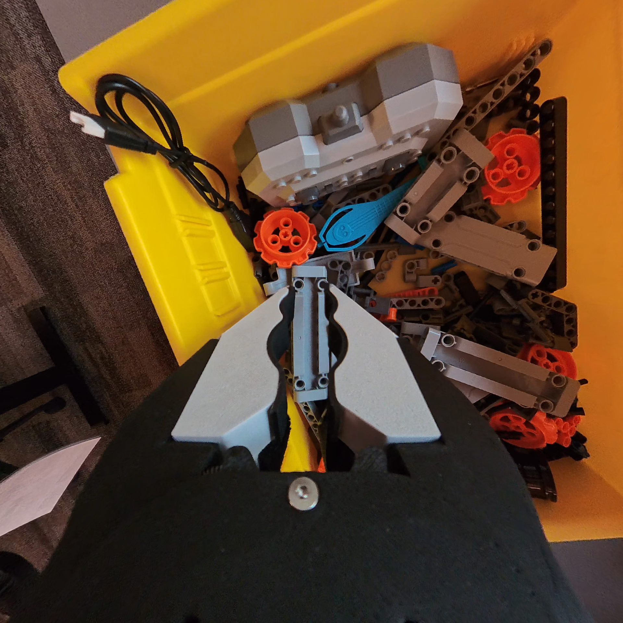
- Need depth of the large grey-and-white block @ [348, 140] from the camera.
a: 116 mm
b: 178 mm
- a: 116 mm
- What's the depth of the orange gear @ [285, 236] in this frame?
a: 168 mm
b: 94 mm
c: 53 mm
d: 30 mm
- a: 168 mm
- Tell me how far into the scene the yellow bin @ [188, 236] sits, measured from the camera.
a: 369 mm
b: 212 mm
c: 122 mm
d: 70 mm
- c: 122 mm
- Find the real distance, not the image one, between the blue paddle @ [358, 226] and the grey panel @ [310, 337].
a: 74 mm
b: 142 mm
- a: 74 mm
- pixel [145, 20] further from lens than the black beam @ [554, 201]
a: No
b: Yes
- a: No
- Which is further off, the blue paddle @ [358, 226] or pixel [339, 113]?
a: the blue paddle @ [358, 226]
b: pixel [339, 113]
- a: the blue paddle @ [358, 226]
